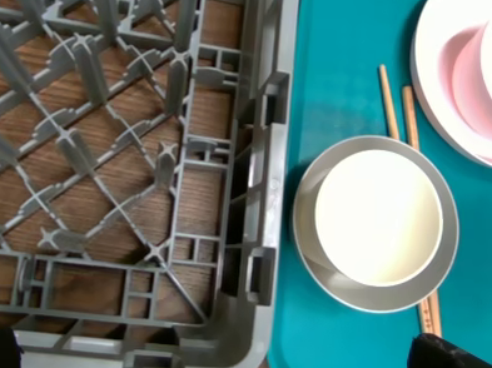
Query: In order to align with the grey dish rack at (x=189, y=342), should the arm translate left or right?
Result: I'd say left.
Query: How far to go forward till I'm level with the grey dish rack at (x=189, y=342)?
Result: The grey dish rack at (x=189, y=342): 10.9 cm.
